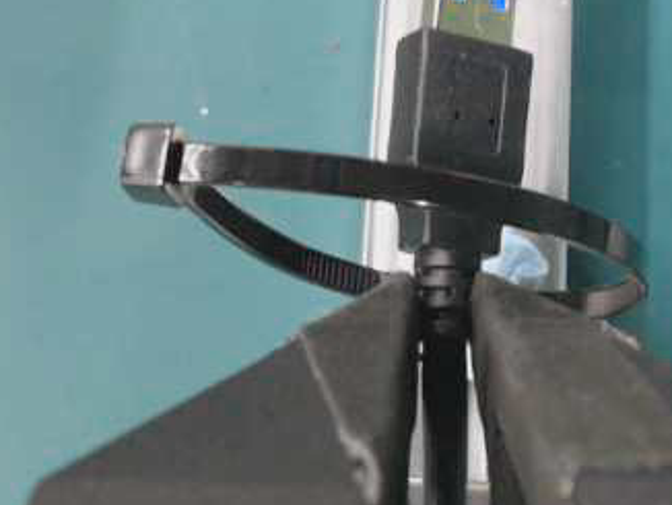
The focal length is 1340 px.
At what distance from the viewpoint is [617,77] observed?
239 millimetres

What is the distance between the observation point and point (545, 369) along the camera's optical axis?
0.108 m

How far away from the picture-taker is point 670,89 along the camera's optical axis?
0.783 feet

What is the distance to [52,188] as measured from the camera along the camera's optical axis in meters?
0.227

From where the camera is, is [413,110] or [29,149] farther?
[29,149]

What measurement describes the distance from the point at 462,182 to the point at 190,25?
0.096 m

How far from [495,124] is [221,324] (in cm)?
7.6

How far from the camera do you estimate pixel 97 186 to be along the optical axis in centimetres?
22.8

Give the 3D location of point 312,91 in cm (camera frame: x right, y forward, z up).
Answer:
(-0.4, 23.6, 2.8)

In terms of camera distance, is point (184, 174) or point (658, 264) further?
point (658, 264)

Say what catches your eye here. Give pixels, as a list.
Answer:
- wire (462, 118)

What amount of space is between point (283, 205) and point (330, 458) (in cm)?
14.5

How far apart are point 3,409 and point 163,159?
0.087m

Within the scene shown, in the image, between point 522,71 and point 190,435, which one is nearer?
point 190,435

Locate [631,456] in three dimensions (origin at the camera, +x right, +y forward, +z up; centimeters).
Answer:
(1.9, 8.5, -1.3)

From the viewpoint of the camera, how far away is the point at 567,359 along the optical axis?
0.111 meters

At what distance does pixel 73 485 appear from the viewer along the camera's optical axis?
0.080 meters

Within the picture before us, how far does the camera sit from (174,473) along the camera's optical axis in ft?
0.270
